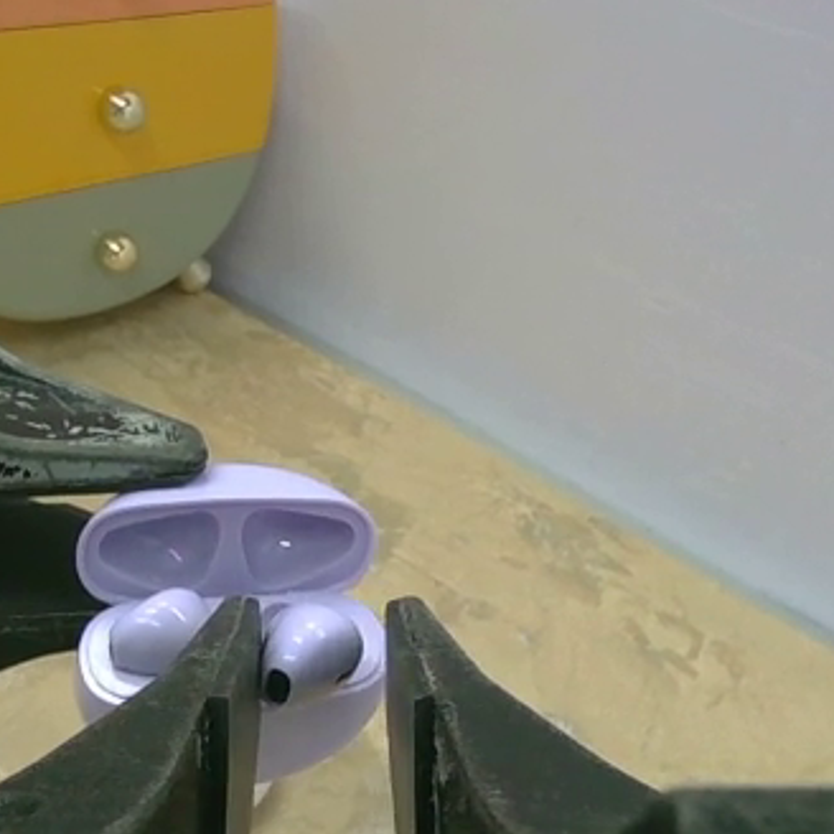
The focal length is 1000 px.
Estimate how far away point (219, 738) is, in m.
0.103
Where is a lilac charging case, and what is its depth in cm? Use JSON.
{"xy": [270, 535], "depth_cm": 16.2}
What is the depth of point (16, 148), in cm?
47.2
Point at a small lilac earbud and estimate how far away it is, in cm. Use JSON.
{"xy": [151, 636], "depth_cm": 14.7}
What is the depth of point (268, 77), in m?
0.558
